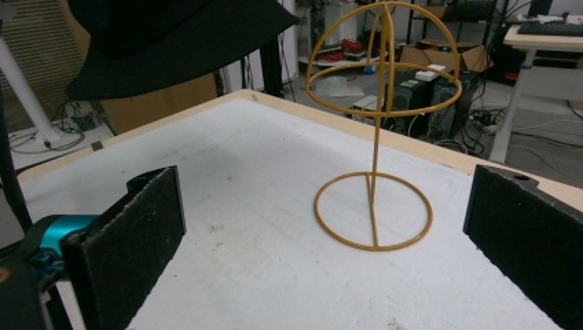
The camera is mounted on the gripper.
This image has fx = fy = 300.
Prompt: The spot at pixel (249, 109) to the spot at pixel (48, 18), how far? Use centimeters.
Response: That's roughly 258.0 centimeters.

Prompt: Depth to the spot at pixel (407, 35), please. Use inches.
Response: About 118.2 inches.

